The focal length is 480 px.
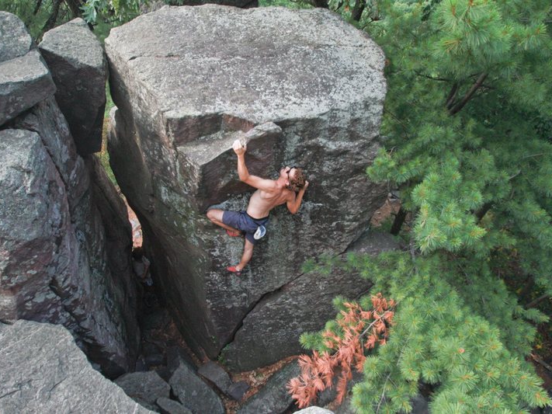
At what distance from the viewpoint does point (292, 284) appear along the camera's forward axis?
22.8 ft

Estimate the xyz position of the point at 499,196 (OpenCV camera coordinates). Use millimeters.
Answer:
(2444, -110, 5251)

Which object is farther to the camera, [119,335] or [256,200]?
[119,335]

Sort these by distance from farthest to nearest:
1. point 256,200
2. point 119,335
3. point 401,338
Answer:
point 119,335 > point 256,200 > point 401,338

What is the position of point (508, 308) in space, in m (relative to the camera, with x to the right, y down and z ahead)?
(2.65, 1.16, 5.49)

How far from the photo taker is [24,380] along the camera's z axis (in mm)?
4719

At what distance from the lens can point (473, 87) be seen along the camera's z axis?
5.89 meters

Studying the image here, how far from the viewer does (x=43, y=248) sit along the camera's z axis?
16.6 feet

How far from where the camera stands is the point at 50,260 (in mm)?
5266

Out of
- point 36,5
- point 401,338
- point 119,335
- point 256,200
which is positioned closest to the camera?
point 401,338

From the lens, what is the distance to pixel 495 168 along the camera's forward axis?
17.4 ft

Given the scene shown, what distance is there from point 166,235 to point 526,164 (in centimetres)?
480

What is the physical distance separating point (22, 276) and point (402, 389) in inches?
158

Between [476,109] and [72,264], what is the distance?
5.68 metres

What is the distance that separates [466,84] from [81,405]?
5920 millimetres

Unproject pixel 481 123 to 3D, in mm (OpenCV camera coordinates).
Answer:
(2757, -1124, 6433)

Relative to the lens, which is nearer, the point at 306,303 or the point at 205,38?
the point at 205,38

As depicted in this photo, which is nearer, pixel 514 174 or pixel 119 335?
pixel 514 174

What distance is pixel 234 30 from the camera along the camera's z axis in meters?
6.31

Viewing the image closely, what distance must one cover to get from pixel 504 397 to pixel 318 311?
3.57 meters

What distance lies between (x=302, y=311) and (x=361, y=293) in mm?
944

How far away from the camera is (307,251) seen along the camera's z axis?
6.65 m

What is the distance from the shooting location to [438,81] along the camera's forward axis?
6.23 m
